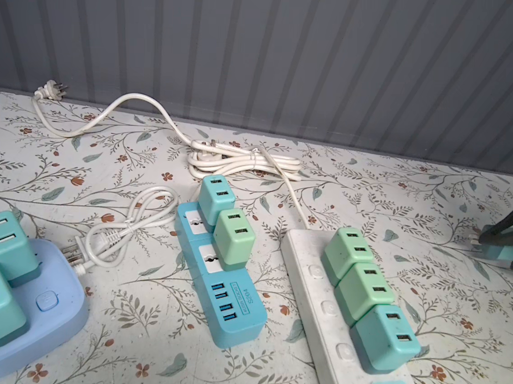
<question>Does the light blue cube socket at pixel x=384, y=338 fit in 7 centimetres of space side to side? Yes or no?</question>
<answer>Yes.</answer>
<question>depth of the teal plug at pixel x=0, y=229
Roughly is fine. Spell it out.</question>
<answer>Twenty-four centimetres.</answer>
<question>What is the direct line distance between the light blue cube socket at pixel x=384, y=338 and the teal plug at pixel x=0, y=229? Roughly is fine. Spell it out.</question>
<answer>Thirty-two centimetres.</answer>
